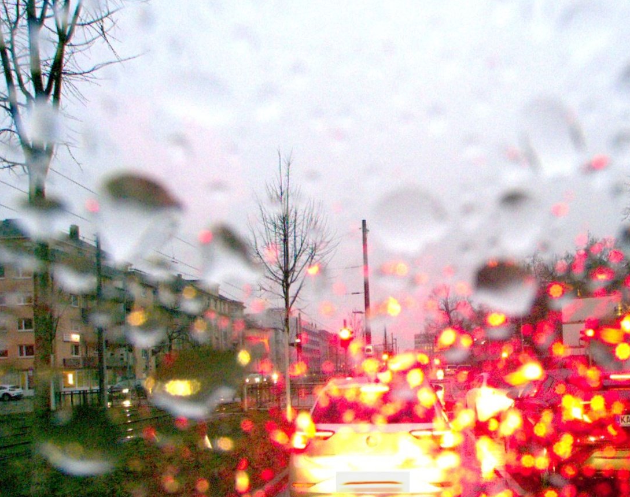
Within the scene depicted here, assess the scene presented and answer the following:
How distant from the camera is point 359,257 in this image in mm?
31968

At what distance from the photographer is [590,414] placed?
18.1 feet

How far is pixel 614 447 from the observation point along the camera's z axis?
545 cm

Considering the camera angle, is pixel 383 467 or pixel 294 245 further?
pixel 294 245

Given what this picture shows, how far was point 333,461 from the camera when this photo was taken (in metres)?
5.05

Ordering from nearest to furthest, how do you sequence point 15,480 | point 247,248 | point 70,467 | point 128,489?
1. point 128,489
2. point 15,480
3. point 70,467
4. point 247,248

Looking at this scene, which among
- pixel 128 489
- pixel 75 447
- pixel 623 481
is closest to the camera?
pixel 623 481

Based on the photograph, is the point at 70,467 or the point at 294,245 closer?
the point at 70,467

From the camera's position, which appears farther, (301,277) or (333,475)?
(301,277)

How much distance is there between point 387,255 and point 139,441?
71.7 feet

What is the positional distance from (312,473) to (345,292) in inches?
1065

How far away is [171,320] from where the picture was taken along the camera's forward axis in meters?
82.2

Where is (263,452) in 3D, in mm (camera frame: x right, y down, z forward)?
(-847, 3375, 9230)

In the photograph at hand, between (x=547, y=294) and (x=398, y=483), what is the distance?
76719 millimetres

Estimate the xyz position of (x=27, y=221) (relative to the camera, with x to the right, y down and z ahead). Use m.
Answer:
(-2.45, -0.18, 5.54)

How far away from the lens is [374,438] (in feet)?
16.3

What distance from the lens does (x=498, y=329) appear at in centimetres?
1310

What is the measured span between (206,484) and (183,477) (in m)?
0.54

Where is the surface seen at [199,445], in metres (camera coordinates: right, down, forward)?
(-2.19, 3.77, 10.82)

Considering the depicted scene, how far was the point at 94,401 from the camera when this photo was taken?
110 feet

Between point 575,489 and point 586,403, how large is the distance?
95cm

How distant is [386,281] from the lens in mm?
31676

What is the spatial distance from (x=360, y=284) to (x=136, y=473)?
24386 mm
